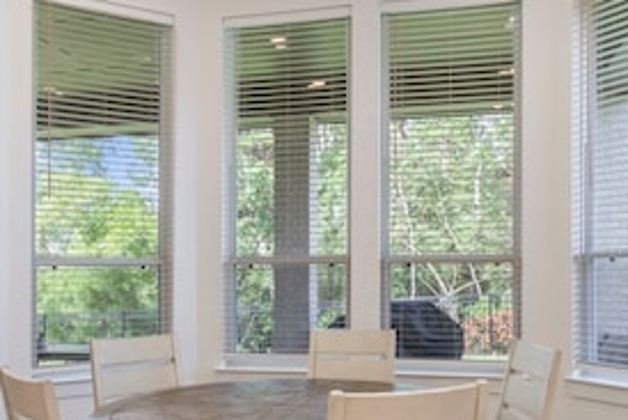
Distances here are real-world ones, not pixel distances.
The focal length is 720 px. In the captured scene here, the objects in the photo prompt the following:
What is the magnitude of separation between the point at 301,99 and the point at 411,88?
2.21 feet

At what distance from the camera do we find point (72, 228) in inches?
167

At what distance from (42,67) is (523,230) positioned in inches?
114

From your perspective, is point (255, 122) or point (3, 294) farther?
point (255, 122)

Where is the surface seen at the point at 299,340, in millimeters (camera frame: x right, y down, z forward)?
(-92, 816, 4417)

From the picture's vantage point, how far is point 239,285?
179 inches

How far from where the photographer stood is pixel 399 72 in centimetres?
445

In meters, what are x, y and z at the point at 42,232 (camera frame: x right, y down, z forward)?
(-1.56, 0.14, 4.15)

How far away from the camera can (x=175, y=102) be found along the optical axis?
4553 millimetres

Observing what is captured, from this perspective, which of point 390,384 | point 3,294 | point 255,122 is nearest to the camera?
point 390,384

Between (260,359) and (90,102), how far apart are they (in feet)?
6.06

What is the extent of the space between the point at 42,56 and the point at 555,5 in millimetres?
2912

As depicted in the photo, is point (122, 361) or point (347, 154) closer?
point (122, 361)

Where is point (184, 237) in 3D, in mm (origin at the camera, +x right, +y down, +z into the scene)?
(-801, 180, 4480)

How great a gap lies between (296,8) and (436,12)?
84 cm

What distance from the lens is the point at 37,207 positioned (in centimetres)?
414

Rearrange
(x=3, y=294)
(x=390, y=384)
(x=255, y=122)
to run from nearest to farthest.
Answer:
1. (x=390, y=384)
2. (x=3, y=294)
3. (x=255, y=122)

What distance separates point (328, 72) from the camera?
455 cm

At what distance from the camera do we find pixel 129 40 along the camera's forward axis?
4.55 m

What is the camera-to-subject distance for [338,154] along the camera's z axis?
4467mm

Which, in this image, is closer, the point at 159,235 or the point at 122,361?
the point at 122,361

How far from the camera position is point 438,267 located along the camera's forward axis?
427cm

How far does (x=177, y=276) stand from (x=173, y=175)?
62cm
